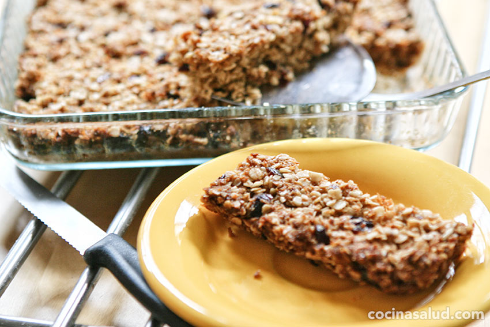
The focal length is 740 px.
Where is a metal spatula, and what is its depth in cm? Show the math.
Pixel: (326, 79)
Edges: (213, 98), (373, 66)
Span in the image = √((373 - 213)² + (98 - 66)²) = 163 px
Physical span ≈ 9.0 cm
Depth = focal length · physical span / span in the image = 740 · 9.0 / 163 = 40.9 cm
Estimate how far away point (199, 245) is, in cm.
30.3
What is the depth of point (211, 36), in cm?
38.5
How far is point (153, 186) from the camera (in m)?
0.374
